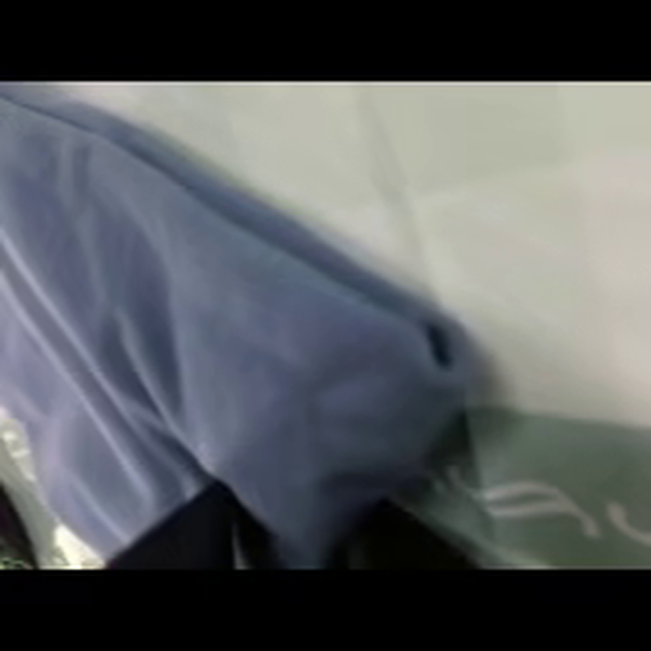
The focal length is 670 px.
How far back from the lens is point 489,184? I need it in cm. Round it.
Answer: I'd estimate 10 centimeters.
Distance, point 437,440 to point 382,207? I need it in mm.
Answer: roughly 44 millimeters
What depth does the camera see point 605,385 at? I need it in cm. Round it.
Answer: 10 centimeters.
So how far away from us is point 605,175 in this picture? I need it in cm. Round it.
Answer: Looks like 8 centimeters.
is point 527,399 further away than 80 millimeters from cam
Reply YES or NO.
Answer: YES
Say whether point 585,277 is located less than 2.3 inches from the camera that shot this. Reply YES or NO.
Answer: NO
